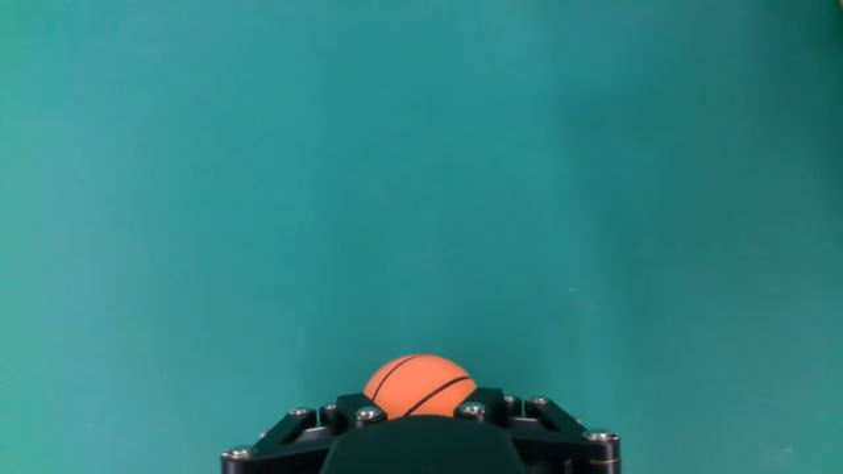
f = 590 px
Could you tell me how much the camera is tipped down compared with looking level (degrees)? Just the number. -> 84
